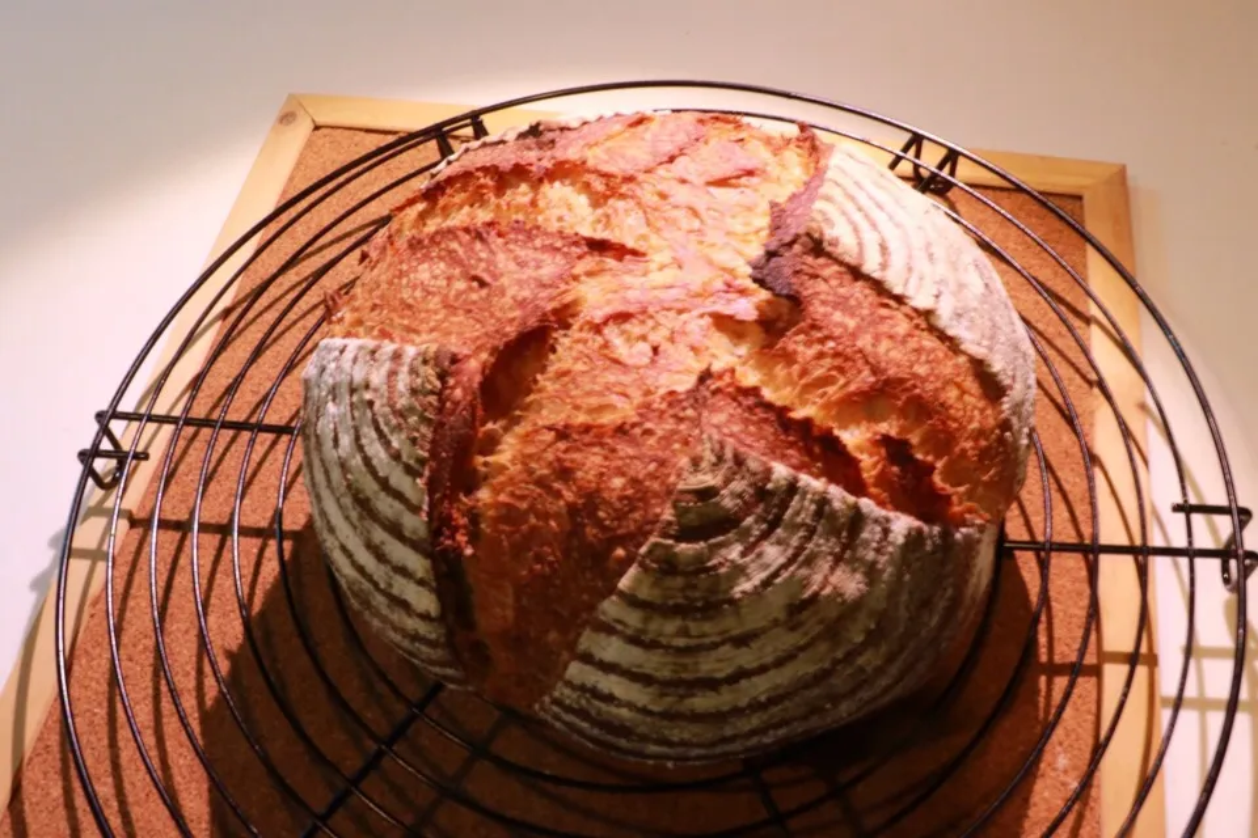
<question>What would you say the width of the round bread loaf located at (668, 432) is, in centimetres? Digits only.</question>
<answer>20.5</answer>
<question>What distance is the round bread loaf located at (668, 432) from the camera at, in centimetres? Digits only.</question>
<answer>34.5</answer>
